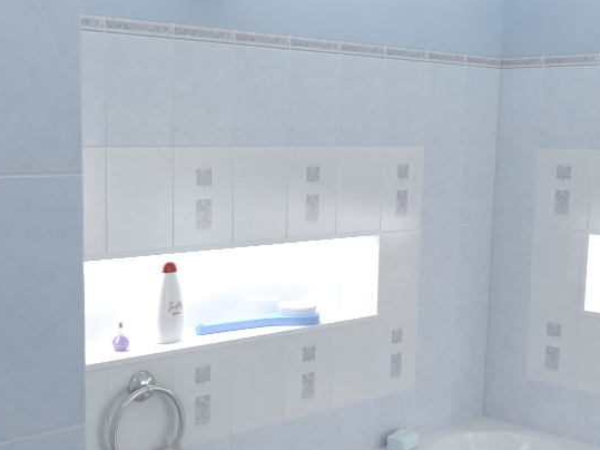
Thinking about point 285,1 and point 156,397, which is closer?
point 156,397

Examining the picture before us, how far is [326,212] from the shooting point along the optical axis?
366cm

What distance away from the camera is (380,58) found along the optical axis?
3.80 m

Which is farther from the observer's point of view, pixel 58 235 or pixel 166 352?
pixel 166 352

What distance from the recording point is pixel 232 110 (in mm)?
3305

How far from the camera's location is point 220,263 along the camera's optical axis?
3574mm

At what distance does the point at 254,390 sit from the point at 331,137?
3.16 feet

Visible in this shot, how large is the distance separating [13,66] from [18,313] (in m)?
0.30

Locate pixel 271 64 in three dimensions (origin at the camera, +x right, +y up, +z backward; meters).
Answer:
(-0.10, 0.55, -3.41)

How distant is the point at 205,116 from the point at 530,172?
1661 millimetres

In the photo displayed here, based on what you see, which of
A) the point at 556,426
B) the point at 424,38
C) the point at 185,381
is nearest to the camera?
the point at 185,381

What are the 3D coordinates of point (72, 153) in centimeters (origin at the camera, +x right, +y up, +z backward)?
(-29, 9, -126)

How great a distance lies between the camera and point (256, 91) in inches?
133

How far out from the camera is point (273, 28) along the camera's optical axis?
3.41 metres

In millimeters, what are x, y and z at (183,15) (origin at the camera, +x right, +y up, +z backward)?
(-368, 657, -3136)

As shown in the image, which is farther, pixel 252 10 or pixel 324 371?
pixel 324 371

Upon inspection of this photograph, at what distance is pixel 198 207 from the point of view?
10.6 ft

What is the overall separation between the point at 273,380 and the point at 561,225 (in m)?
1.46

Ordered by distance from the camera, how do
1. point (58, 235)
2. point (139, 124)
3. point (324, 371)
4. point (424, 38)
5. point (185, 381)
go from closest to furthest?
point (58, 235)
point (139, 124)
point (185, 381)
point (324, 371)
point (424, 38)

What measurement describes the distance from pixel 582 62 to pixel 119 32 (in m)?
2.01

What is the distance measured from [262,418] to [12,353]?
2372 mm

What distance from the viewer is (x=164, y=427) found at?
321 centimetres

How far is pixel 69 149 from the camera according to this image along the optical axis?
125cm
